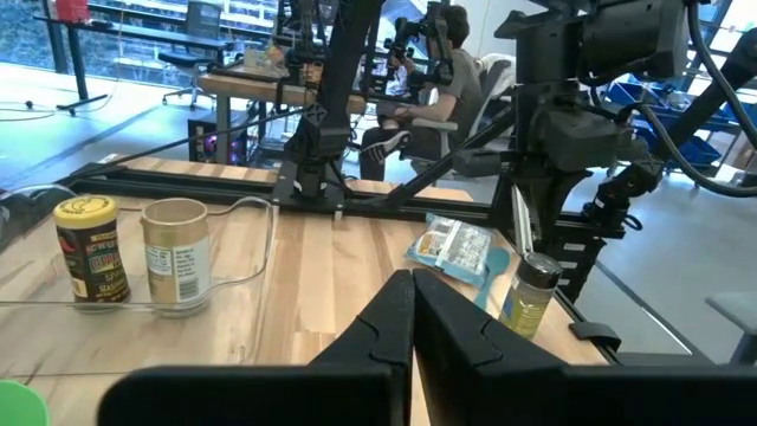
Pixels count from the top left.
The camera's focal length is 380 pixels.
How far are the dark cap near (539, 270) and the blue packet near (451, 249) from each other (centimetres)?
16.4
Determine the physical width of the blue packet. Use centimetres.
9.9
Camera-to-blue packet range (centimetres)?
55.9
